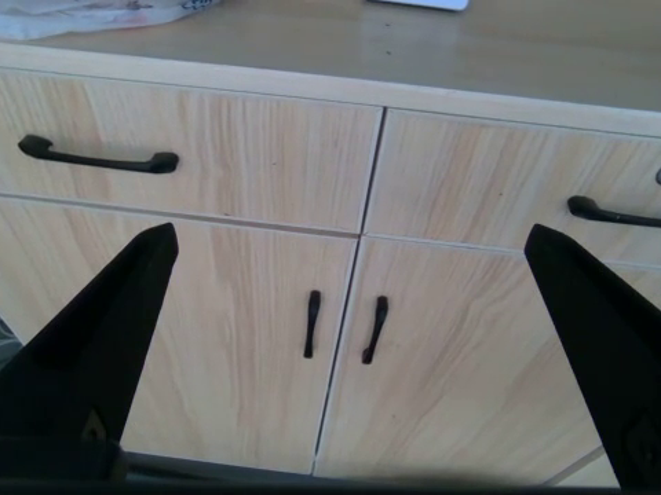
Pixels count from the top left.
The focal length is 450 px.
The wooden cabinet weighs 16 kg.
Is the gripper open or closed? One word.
Open
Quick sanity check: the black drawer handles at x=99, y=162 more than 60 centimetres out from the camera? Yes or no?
no
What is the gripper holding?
The gripper isn't holding anything.
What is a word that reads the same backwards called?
It is called a palindrome.
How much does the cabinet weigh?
16 kg
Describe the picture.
A black gripper is in front of a light wood-grain cabinet with drawers, doors and black handles, with part of a plastic bag on top.
